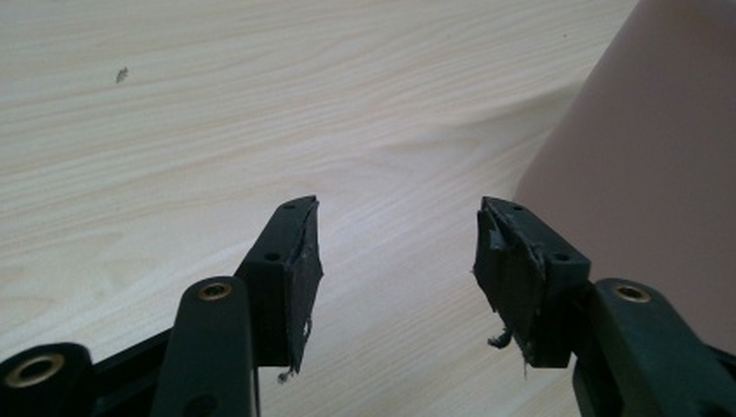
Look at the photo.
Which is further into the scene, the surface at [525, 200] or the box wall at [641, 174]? The surface at [525, 200].
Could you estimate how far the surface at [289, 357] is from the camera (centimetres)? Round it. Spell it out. Eight centimetres.
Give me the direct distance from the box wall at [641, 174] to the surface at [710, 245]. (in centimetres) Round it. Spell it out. Three centimetres.
